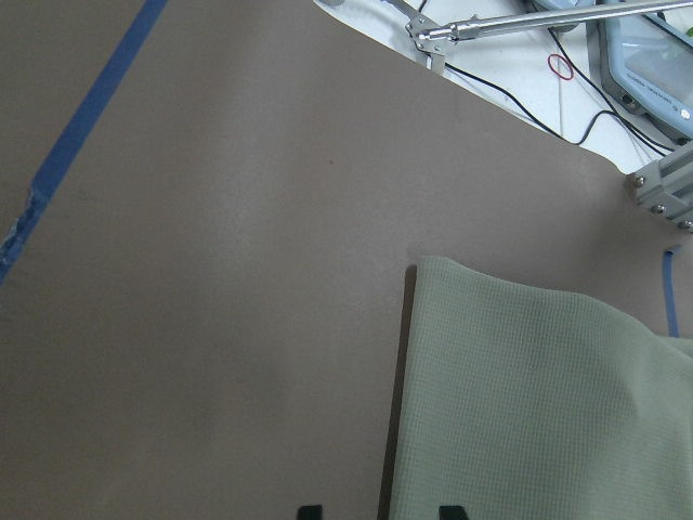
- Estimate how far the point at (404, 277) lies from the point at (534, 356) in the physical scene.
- 3.7 in.
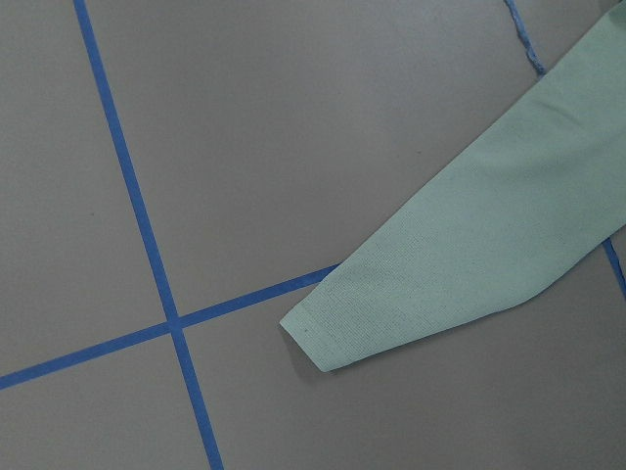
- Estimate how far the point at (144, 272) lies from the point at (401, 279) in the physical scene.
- 8.8 in.
